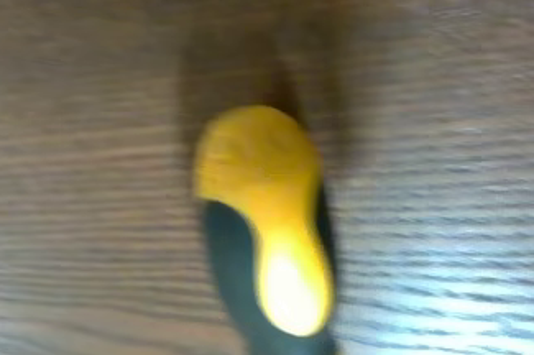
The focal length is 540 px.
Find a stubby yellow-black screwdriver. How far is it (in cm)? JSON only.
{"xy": [257, 179], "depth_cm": 10.6}
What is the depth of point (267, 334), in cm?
11.9
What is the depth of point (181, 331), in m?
0.155
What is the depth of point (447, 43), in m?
0.119
